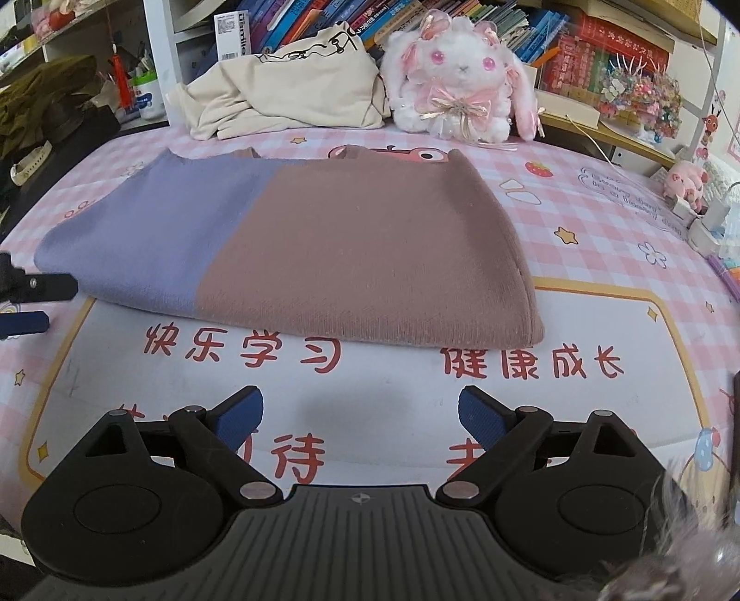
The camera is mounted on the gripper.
- Depth difference? pixel (x=573, y=138) vs. pixel (x=189, y=265).
- Along the optical axis, pixel (x=573, y=138) is offset behind pixel (x=189, y=265) by 8.0 in.
- how far pixel (x=180, y=334) from pixel (x=186, y=556)
- A string stretched from pixel (x=180, y=334) to pixel (x=186, y=556) would measure 7.8 in.
- Which of the two, pixel (x=595, y=224) or pixel (x=458, y=537), is further from the camera?
- Between pixel (x=458, y=537) and pixel (x=595, y=224), the one that lies farther from the camera is pixel (x=595, y=224).
- Distance from pixel (x=189, y=265) to pixel (x=335, y=459)?
- Pixel (x=335, y=459) and pixel (x=189, y=265) are 6.8 in apart.
- Which of the two, pixel (x=180, y=334) or pixel (x=335, y=459), is further from the camera?
- Of pixel (x=180, y=334) and pixel (x=335, y=459), the more remote from the camera is pixel (x=180, y=334).
- Report the depth value at pixel (x=186, y=556).
- Measured from the camera, pixel (x=186, y=556) is 1.5 in away.
- Let me check the distance from pixel (x=595, y=224) to pixel (x=458, y=537).
- The Euclidean distance from pixel (x=595, y=224) to pixel (x=458, y=537) measures 14.4 in.
